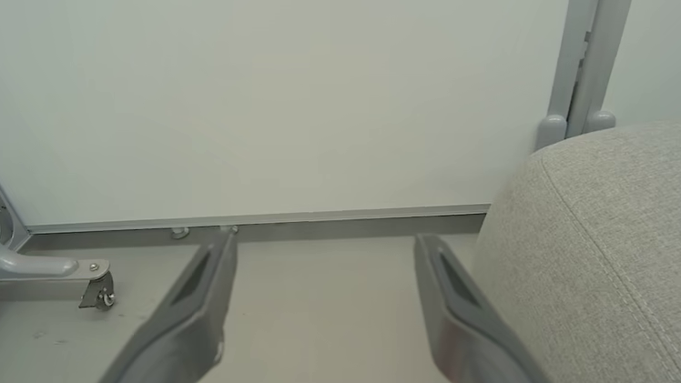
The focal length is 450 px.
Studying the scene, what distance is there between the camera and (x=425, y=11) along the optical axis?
60.5cm

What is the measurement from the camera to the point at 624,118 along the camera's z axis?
67.7 cm

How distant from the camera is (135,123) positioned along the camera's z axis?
69.5 cm

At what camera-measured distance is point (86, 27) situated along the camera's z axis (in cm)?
61.3

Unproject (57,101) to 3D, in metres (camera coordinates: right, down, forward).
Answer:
(-0.447, -0.143, 0.675)

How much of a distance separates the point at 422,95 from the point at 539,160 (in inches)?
10.89

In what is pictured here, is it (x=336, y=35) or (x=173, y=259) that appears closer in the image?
(x=336, y=35)

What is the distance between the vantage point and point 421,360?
0.608 metres

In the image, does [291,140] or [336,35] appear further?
[291,140]

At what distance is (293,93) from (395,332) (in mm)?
383

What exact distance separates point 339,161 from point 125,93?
0.349 m

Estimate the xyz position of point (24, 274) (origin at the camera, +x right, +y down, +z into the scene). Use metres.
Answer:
(-0.527, 0.138, 0.695)

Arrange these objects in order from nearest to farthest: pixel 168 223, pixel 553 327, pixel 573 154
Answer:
pixel 553 327 → pixel 573 154 → pixel 168 223

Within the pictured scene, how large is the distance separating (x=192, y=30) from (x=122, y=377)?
62.9cm

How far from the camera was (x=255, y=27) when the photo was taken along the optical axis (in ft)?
2.021

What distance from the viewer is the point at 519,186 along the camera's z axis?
0.418 metres

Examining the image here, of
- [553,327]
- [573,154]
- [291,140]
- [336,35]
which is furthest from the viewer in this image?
[291,140]

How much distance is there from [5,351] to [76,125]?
386mm

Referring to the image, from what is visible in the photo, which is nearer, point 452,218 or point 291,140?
point 291,140

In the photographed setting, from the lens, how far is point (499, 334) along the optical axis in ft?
0.259

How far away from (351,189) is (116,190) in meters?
0.416

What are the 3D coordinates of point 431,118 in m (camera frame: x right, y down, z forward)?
(0.136, -0.108, 0.685)

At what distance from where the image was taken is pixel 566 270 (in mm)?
323
